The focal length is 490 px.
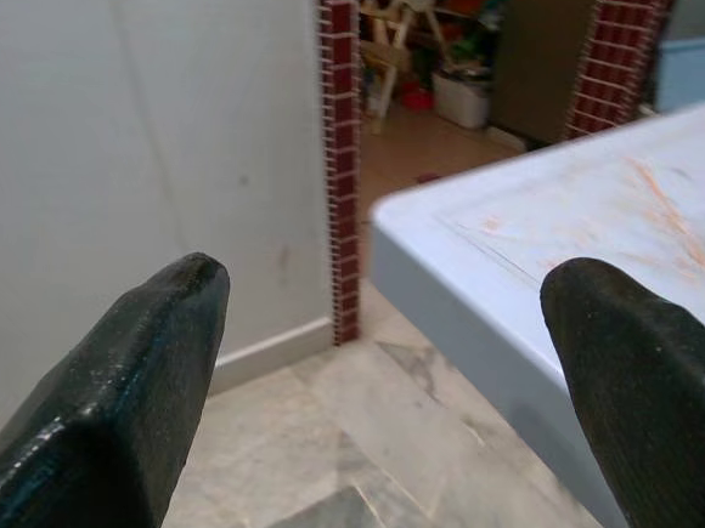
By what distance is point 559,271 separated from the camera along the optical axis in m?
0.099

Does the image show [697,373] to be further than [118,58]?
No

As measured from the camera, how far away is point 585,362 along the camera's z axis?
87 millimetres

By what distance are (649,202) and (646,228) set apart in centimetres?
3.4

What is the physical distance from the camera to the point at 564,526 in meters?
0.839

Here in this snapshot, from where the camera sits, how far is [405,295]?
0.804 ft

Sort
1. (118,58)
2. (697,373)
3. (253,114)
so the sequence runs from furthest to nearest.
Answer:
1. (253,114)
2. (118,58)
3. (697,373)

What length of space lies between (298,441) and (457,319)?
0.845 m

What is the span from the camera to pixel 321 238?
40.21 inches

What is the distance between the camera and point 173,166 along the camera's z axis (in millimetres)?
808

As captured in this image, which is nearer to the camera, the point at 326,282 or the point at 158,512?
the point at 158,512

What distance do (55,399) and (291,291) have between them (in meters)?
1.002

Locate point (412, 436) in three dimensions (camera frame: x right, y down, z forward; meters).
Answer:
(0.117, 0.338, 0.976)

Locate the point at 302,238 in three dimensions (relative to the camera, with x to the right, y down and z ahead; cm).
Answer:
(-10.3, -5.3, 99.7)

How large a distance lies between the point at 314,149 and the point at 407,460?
24.02 inches

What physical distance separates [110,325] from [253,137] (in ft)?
2.713

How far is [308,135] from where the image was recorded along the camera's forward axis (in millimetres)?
894

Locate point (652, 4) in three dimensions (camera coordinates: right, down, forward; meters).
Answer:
(0.734, -0.638, 1.195)

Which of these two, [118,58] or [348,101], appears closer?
[118,58]

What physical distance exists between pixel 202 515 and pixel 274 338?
368mm

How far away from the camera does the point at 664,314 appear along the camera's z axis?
0.243 feet

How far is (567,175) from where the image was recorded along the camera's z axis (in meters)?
0.308

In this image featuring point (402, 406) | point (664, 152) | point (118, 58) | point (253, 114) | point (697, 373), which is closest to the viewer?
point (697, 373)
